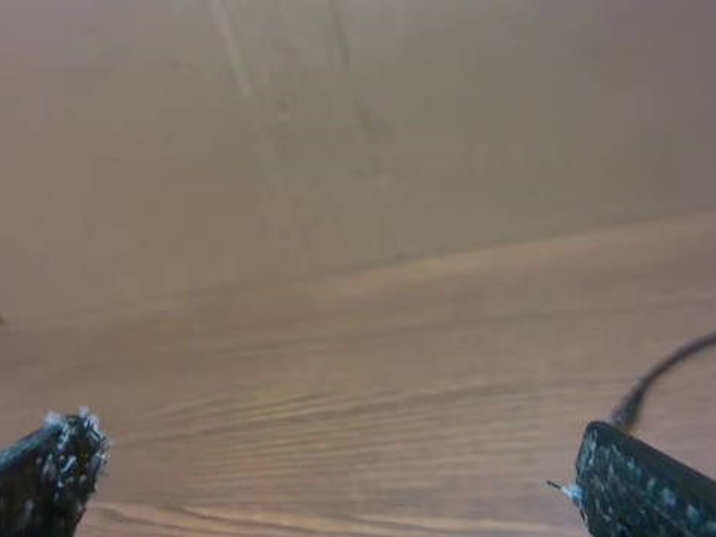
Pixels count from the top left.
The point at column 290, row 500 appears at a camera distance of 33.8 cm.
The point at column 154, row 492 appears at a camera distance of 38.5 cm.
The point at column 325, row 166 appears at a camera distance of 61.0 cm.
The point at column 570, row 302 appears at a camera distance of 44.9 cm.
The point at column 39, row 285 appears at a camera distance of 84.9 cm.
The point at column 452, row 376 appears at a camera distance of 40.5 cm.
